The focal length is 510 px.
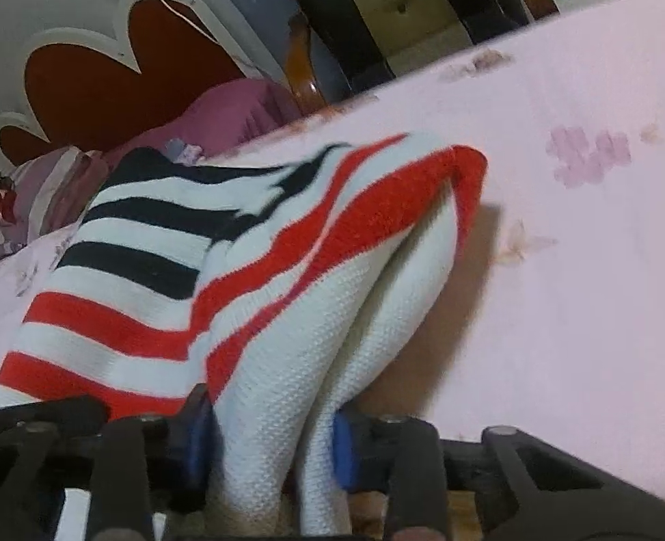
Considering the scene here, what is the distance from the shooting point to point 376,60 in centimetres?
122.5

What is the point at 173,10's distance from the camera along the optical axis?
1496 millimetres

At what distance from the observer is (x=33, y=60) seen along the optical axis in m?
1.715

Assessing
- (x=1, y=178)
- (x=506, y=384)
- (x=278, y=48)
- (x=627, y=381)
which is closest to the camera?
(x=627, y=381)

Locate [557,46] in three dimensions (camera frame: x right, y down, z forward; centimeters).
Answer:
(14.8, -14.2, 28.1)

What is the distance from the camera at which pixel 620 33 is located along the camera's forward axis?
253 millimetres

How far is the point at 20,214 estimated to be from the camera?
156.9 centimetres

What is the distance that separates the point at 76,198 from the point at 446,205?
177.7 cm

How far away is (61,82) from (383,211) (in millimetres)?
2108

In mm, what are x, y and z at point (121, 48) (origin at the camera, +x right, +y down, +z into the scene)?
(-757, -824, 1626)

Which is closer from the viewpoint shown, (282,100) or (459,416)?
(459,416)

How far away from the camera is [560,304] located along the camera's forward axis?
0.177m

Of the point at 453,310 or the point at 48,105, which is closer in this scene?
the point at 453,310

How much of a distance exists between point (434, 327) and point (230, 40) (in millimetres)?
1621

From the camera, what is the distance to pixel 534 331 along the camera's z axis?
0.583ft

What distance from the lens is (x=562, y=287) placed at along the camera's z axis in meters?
0.182

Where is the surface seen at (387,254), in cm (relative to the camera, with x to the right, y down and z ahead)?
(1.5, -0.4, 14.1)

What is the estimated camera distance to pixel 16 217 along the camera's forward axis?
1567 mm

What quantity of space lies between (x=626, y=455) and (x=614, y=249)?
0.082 m

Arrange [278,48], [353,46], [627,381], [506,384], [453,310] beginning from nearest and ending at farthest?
[627,381] → [506,384] → [453,310] → [353,46] → [278,48]

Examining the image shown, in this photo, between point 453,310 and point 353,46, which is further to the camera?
point 353,46

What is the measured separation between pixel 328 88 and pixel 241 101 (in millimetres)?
289

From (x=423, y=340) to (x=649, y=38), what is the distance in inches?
9.00
